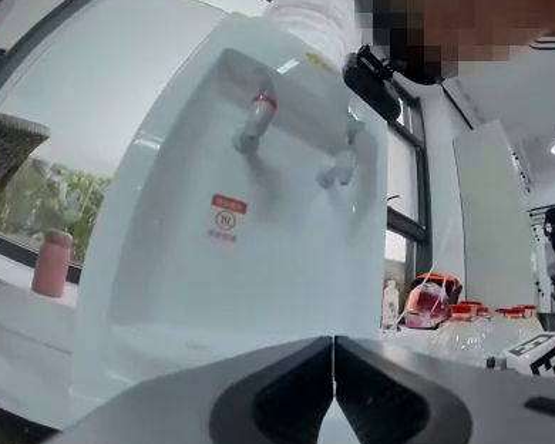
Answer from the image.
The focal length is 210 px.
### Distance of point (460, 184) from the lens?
116.9 centimeters.

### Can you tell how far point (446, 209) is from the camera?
121.6 centimeters.

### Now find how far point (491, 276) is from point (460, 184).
70.0 centimeters.

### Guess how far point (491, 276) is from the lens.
82.6 centimeters.

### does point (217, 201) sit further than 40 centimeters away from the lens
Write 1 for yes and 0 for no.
0

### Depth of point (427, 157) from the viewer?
149.0 centimeters.

